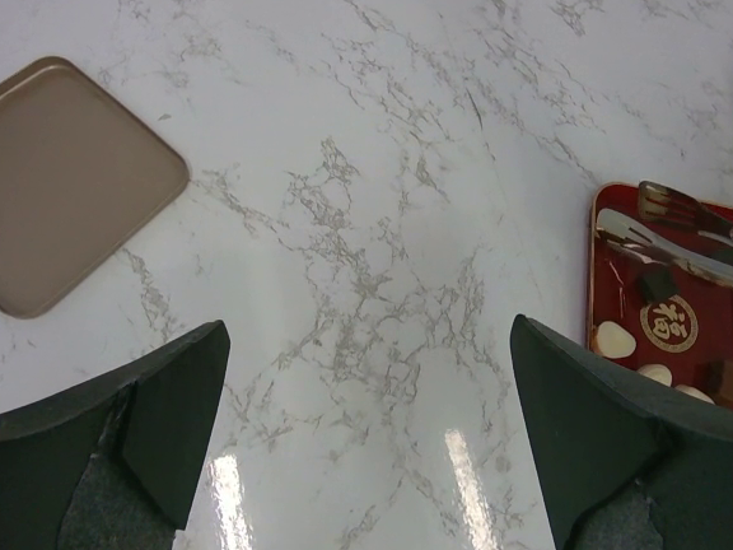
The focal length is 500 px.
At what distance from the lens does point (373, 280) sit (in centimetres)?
42.9

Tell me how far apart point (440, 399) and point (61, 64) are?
457 mm

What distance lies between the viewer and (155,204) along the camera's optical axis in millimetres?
429

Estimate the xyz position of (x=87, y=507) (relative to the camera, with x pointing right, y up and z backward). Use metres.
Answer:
(-0.043, -0.036, -0.077)

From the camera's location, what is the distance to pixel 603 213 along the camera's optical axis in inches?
18.08

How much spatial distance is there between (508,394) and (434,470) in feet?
0.285

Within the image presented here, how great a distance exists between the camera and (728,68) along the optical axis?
54.7 centimetres

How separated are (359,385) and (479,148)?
9.96 inches

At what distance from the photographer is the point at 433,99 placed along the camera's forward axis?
49.2cm

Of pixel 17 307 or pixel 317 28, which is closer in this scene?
pixel 17 307

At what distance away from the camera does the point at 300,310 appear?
16.37 inches

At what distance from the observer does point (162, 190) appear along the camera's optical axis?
1.423 ft

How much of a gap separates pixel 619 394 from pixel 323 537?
1.103ft

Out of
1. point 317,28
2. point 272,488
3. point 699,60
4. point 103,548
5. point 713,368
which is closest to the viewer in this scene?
point 103,548

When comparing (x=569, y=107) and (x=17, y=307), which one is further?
(x=569, y=107)

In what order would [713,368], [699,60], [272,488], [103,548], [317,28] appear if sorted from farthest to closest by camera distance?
[699,60] → [317,28] → [713,368] → [272,488] → [103,548]

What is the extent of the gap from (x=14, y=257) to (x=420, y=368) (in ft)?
1.123

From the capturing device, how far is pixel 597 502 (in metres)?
0.093

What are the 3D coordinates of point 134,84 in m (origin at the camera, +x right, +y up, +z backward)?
(-0.217, 0.178, -0.464)

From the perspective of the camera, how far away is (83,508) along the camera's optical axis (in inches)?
3.00

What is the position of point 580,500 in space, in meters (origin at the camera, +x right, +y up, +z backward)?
(0.043, -0.046, -0.100)

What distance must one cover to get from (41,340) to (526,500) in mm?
398

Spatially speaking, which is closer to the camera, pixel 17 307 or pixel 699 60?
pixel 17 307
